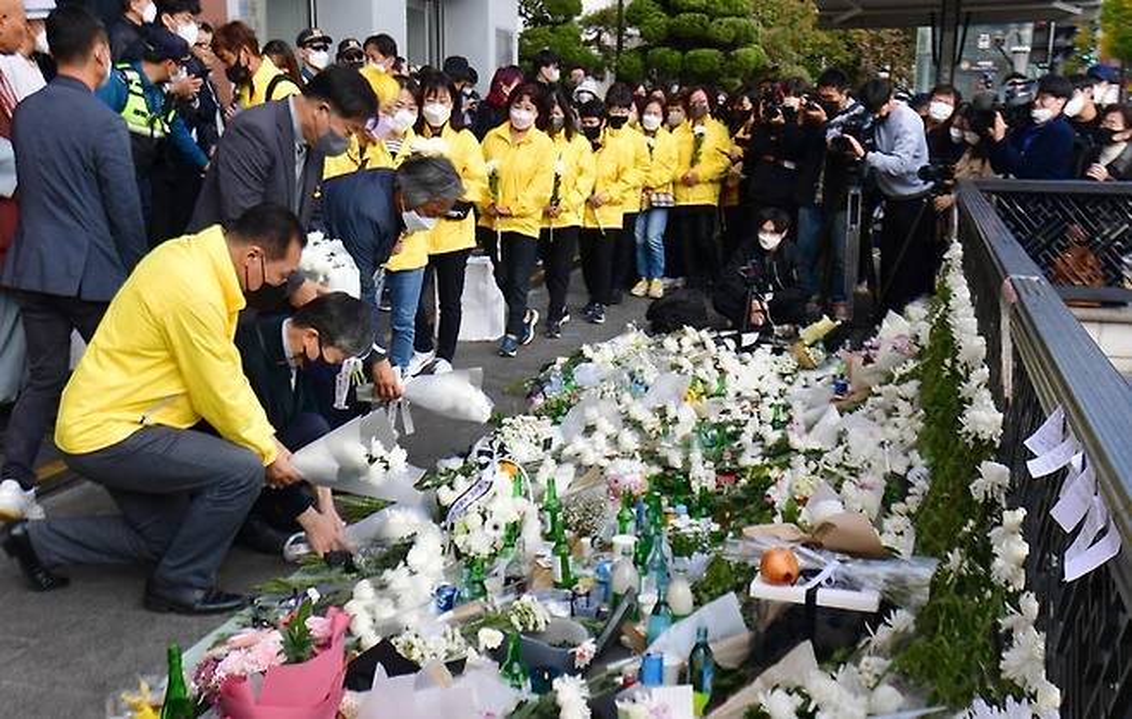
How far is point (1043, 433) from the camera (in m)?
2.744
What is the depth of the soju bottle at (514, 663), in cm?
345.9
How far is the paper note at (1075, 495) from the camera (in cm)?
228.1
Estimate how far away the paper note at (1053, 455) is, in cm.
259.4
